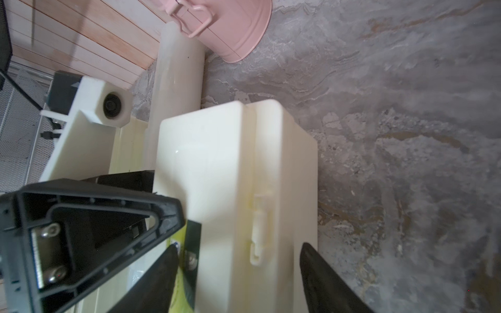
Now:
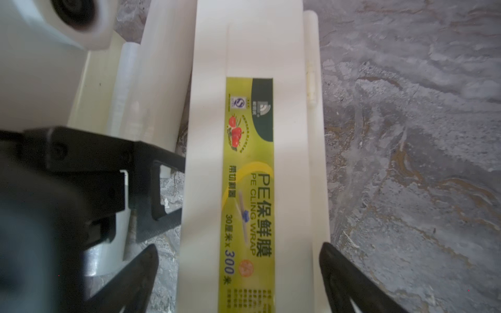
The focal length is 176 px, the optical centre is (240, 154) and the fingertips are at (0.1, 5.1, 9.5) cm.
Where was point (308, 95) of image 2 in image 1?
[246, 236]
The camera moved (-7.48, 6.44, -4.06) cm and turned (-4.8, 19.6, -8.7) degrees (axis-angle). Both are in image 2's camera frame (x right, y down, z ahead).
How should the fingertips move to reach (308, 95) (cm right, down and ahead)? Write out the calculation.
Same point in image 1: (246, 236)
Lens distortion: small
Corrected for the turn = (246, 236) rotated by (4.8, -19.6, 8.7) degrees = (173, 218)
Disparity in x = 173 - 308 = -135 px
Pixels from centre = 173 - 240 = -67 px
Depth = (focal length * move right - pixels from centre * move ahead) / disparity = (176 * (-7.48) - (-67) * (-4.06)) / (-135) = (-1316.48 - 272.02) / (-135) = -1588.5 / (-135) = 11.8 cm
Right of the camera ≈ 4.6 cm
Down from the camera ≈ -3.7 cm
From the fingertips = (right, down, depth) - fingertips = (4.6, -3.7, 11.8) - (0.1, 5.1, 9.5) = (4.5, -8.8, 2.3) cm
Would the fingertips close on that exact spot? no
